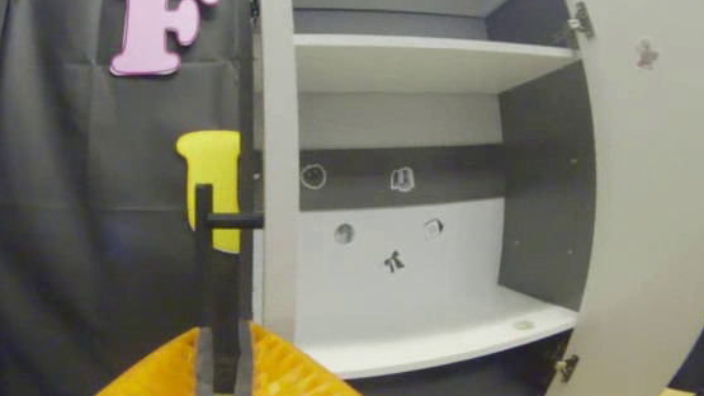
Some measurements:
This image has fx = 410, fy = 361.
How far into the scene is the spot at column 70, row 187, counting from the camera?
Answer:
Maybe 79.2 cm.
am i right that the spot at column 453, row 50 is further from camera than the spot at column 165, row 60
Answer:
no
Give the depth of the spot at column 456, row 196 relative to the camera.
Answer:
Close to 81.2 cm.
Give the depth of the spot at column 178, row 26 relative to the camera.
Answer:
Maybe 85.8 cm.
